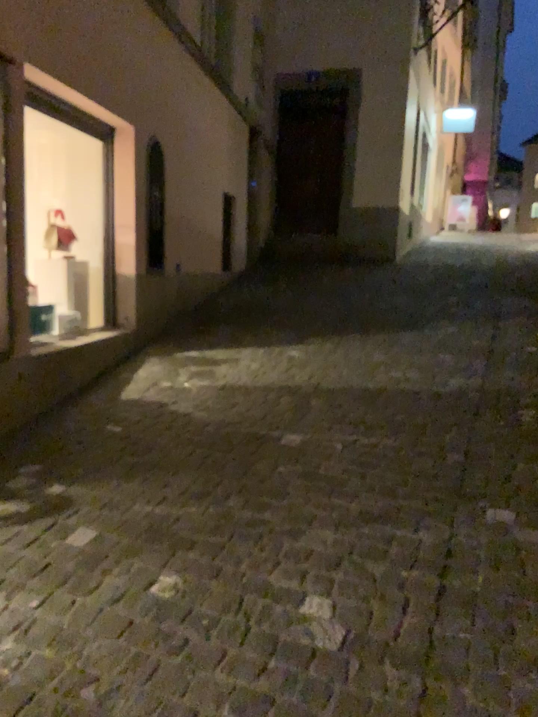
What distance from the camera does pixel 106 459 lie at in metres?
2.76

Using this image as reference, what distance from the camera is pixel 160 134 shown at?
486 centimetres

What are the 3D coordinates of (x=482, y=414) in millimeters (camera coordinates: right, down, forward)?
(1175, 351, 3314)

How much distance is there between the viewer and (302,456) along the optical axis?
2.82m

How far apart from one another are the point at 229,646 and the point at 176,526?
2.08 ft

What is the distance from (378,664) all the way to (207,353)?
3049mm

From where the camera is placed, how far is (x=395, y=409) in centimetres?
340

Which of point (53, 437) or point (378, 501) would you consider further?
point (53, 437)

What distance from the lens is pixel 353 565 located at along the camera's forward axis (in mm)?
2027

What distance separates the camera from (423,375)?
397 cm

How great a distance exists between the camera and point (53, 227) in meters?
4.38

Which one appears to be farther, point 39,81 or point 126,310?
point 126,310

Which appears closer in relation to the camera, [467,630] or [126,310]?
[467,630]

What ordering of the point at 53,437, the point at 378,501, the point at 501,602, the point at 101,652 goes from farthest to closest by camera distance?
the point at 53,437 > the point at 378,501 > the point at 501,602 > the point at 101,652

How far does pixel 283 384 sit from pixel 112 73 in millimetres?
2373

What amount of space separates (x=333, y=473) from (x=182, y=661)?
3.94ft

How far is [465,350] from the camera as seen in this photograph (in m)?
4.55

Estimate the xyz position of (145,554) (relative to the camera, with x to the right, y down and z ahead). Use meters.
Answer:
(-0.42, 0.70, 2.06)

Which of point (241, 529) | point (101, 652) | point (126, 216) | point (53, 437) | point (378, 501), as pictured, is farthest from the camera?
point (126, 216)

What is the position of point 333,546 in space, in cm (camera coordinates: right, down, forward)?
(23, 69, 213)

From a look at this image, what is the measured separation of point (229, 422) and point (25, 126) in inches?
105

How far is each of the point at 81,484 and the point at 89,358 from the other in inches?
59.0

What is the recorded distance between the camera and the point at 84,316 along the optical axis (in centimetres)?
444
